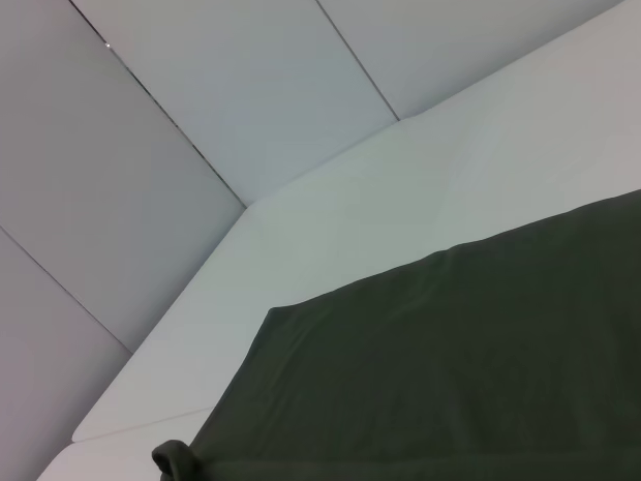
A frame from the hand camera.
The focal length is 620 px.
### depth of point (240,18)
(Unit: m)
Close to 1.032 m.

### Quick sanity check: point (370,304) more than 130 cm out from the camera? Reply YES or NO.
NO

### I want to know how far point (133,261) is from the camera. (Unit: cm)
It's about 109.8 cm away.

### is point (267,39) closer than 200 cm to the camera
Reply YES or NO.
YES

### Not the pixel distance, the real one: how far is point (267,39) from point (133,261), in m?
My estimate is 0.441 m.

